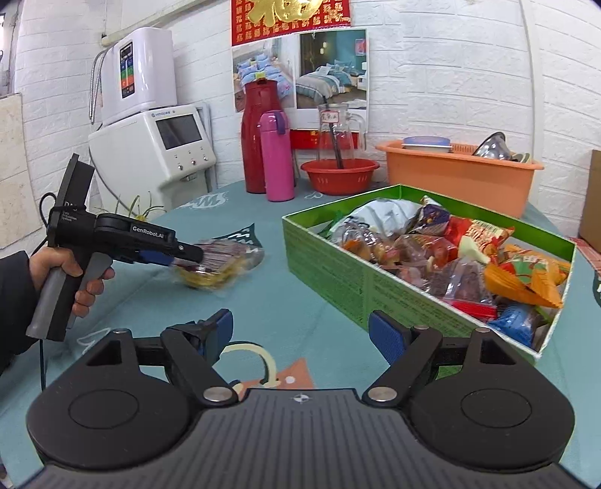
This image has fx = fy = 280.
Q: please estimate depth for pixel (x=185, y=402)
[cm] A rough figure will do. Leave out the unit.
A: 5
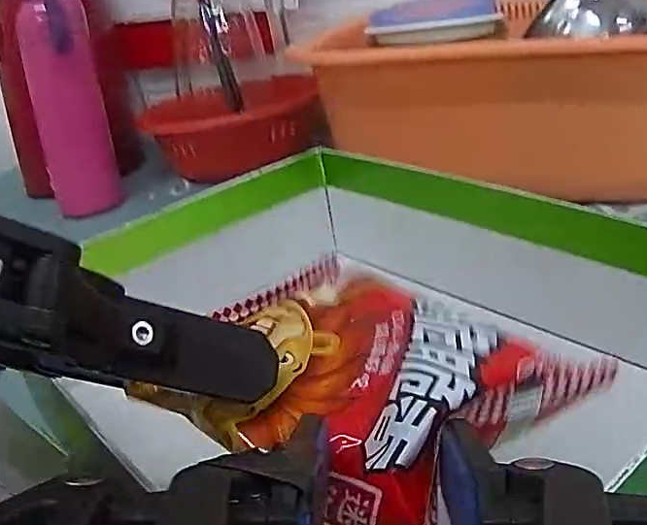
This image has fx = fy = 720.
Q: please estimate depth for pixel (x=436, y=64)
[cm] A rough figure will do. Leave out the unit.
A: 42
